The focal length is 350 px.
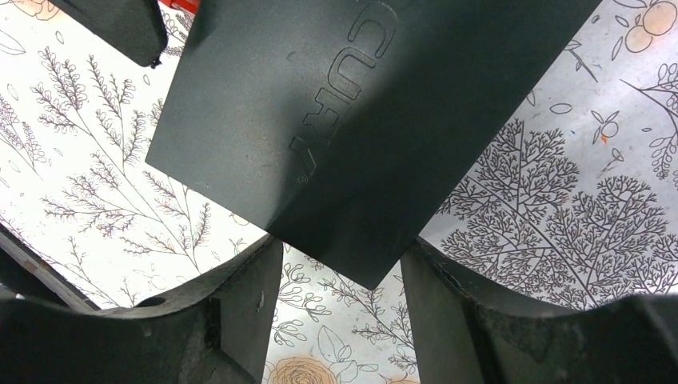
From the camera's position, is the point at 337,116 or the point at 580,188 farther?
the point at 580,188

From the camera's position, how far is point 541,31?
9.6 centimetres

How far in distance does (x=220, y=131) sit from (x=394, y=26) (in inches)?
2.58

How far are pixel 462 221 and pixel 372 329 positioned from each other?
0.238ft

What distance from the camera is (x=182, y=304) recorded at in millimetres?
72

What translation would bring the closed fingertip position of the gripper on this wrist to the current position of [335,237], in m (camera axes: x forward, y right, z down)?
(-0.022, -0.002, -0.003)

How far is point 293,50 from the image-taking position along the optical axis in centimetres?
10.6

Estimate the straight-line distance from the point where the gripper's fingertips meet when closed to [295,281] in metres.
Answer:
0.038

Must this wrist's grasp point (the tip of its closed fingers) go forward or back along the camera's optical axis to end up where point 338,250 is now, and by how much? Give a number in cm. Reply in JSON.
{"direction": "back", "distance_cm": 2.0}

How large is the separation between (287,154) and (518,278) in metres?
0.115

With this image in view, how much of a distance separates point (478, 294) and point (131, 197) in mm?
157

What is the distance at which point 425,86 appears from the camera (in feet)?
0.345

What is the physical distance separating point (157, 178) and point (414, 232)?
0.117 metres

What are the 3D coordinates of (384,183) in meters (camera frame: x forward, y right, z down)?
(0.118, 0.014, -0.004)

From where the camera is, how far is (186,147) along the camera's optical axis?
12.1cm

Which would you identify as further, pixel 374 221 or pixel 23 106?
pixel 23 106

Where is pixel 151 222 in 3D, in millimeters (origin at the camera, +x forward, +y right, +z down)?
(166, -92, 13)

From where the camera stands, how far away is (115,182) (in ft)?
0.526

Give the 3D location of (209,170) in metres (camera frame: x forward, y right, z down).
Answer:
(0.123, -0.047, -0.009)

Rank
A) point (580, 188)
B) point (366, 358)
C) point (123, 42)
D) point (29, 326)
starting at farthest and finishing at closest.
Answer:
point (366, 358), point (580, 188), point (123, 42), point (29, 326)

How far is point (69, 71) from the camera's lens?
0.143 m

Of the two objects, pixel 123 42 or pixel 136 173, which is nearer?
pixel 123 42

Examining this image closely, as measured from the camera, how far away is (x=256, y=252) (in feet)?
0.376

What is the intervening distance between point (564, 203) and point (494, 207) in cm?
2.7

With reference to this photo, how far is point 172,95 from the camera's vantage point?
0.377 ft

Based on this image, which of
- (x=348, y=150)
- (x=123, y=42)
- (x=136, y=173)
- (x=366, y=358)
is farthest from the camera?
(x=366, y=358)

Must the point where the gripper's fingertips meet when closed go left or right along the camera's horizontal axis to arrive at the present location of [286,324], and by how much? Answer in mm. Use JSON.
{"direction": "left", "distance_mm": 28}
